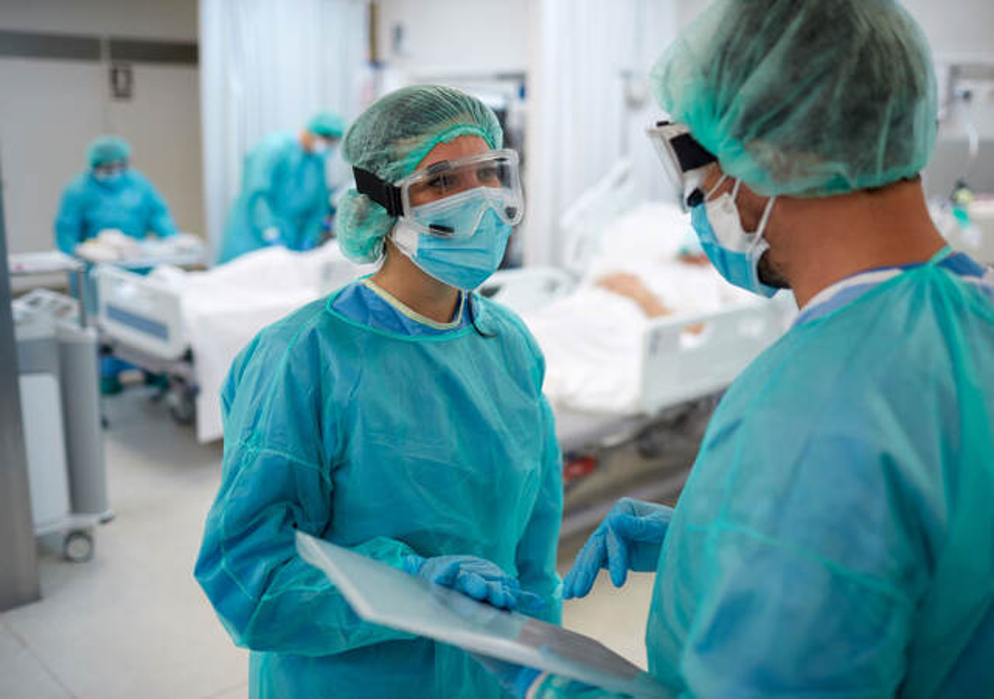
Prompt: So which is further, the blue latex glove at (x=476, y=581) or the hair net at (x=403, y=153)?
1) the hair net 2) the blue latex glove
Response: 1

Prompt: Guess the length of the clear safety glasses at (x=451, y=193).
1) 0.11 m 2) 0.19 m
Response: 2

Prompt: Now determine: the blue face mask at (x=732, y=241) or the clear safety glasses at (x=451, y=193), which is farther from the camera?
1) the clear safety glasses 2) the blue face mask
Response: 1

